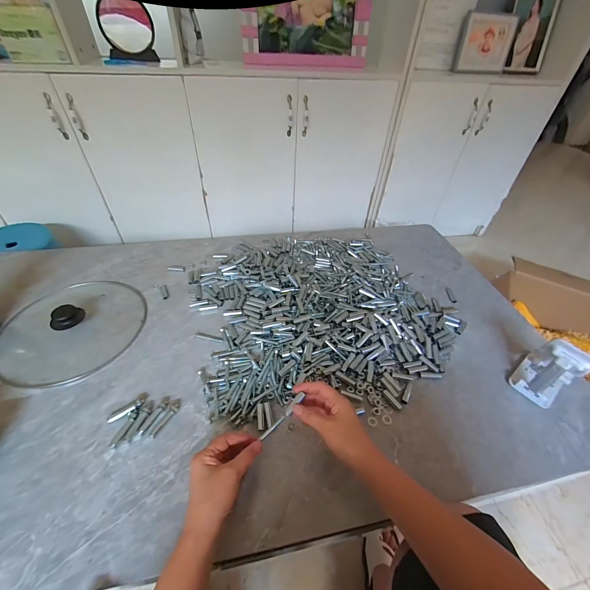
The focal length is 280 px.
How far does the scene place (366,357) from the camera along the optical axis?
53.9cm

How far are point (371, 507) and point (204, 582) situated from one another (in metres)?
0.215

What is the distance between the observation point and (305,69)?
1181mm

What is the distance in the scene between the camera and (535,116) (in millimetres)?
1275

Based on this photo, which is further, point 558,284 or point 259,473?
point 558,284

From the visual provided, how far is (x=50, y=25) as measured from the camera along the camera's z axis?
0.856 metres

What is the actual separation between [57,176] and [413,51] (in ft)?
4.798

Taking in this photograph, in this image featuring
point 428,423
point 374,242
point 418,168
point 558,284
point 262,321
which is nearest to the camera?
point 428,423

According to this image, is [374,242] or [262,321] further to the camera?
[374,242]

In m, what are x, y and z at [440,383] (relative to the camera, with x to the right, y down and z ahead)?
(0.269, 0.163, 0.524)

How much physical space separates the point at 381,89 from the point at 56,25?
113.2cm

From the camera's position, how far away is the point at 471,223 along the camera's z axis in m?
1.743

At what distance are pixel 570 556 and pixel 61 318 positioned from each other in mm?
1315

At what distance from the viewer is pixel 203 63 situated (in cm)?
109.7

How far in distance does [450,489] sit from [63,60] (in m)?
1.507

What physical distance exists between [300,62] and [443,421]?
1.374 m

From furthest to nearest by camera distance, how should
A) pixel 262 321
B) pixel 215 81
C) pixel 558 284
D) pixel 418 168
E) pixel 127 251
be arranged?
pixel 418 168
pixel 558 284
pixel 215 81
pixel 127 251
pixel 262 321

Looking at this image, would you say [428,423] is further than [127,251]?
No

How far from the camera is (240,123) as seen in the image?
3.762 ft

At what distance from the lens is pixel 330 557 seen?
688 millimetres

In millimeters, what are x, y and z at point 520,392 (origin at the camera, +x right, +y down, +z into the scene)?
(407, 175, 513)

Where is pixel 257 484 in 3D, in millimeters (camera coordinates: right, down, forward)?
(-53, 266, 400)

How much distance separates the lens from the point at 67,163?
3.687ft
